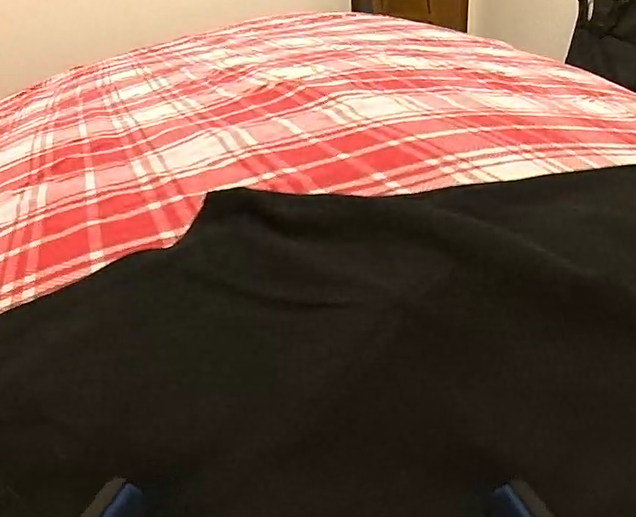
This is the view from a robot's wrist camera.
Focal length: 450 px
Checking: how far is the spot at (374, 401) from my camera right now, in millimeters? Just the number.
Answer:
118
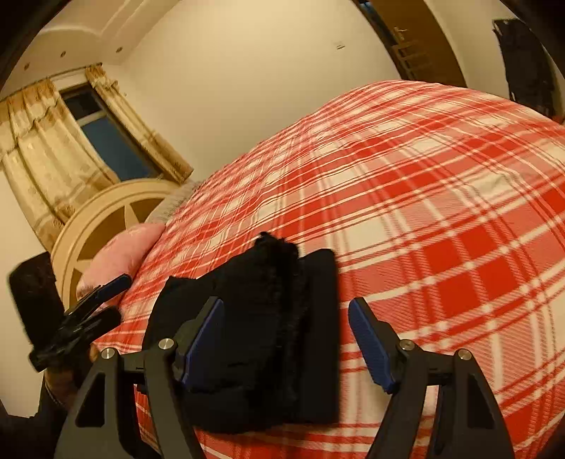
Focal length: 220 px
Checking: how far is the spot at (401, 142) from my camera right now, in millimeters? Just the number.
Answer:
334
